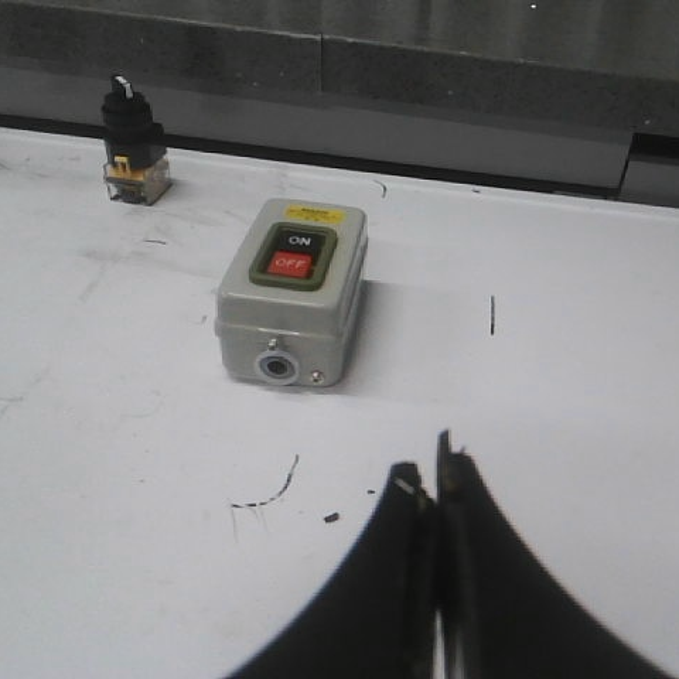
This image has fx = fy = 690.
Range to the grey switch box near column 292, row 290 (centimeters)?
31.4
Give the true size of the black selector switch near column 133, row 139 along its longest axis. (Unit: centimeters)
7.1
distance the grey switch box near column 292, row 290 and the black selector switch near column 133, row 139
(Unit: centimeters)
19.8
